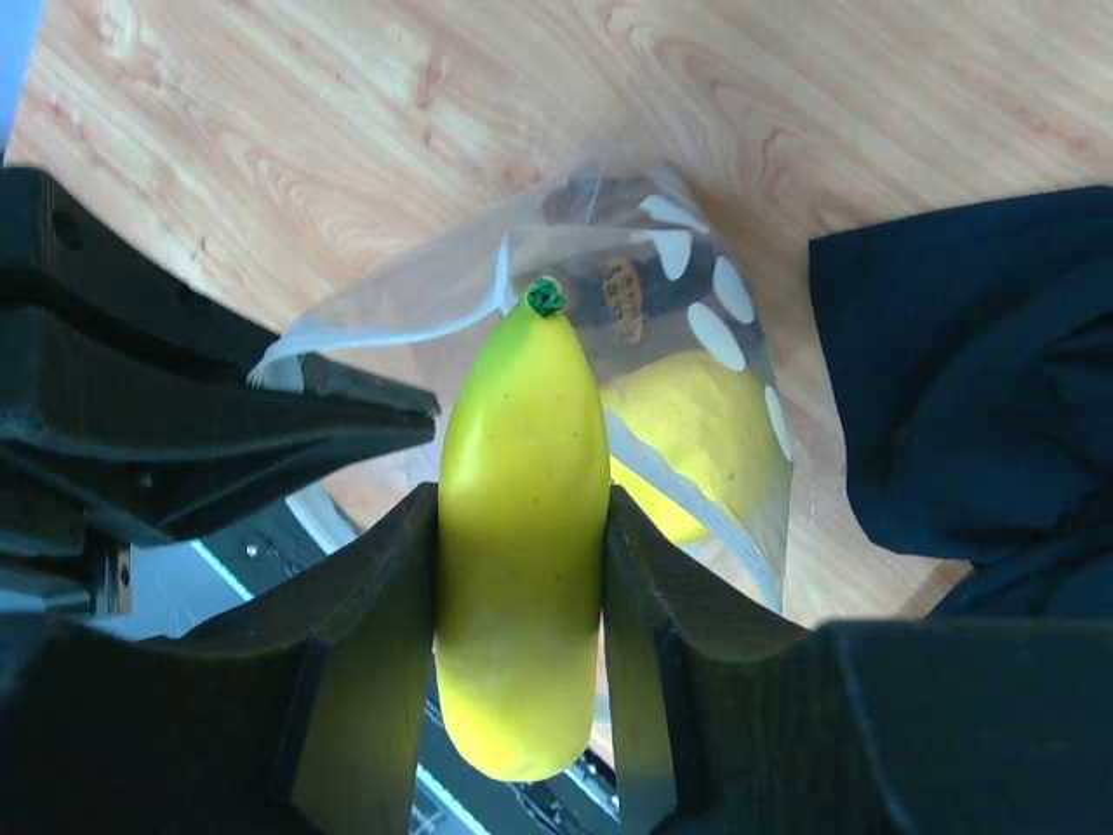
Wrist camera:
A gripper closing on the banana located at 524,494 needs an opening of about 2.9cm.
